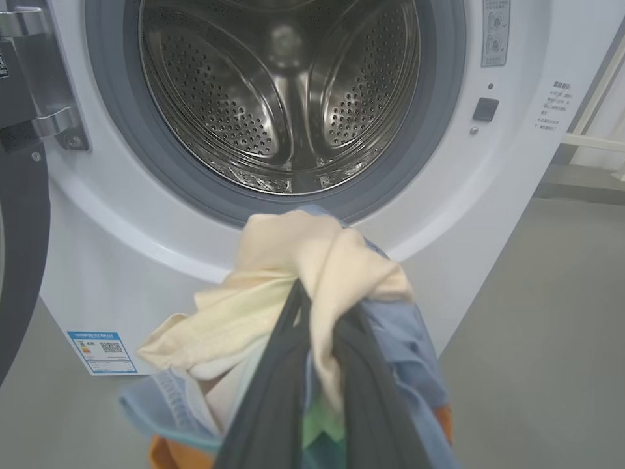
Please verify whether the lens is less than 10 inches from pixel (120, 219). No
How far away from the viewer does pixel (34, 365) sit? Use inches. Just the number. 20.8
dist pixel (120, 219) to pixel (24, 37)? Use inches. Just the number. 6.9
